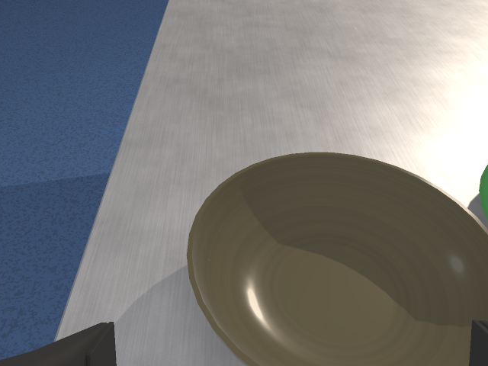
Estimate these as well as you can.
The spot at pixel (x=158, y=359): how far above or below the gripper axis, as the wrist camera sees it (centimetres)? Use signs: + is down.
6.9
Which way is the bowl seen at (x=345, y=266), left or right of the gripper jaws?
right
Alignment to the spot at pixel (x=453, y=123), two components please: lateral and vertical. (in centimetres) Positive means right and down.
20.4, -6.4
